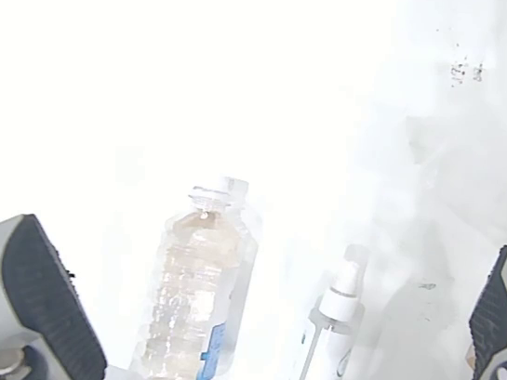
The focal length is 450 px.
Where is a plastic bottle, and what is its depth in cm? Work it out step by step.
Position in the image: (325, 348)
Endpoints: (300, 339), (350, 355)
Span in pixels = √((350 − 300)² + (355 − 339)²) = 52 px
Physical span ≈ 3.9 cm
Depth = focal length × physical span / span in pixels = 450 × 3.9 / 52 = 33.8 cm
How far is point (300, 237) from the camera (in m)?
0.36
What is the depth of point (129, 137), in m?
0.36
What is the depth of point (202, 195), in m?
0.36
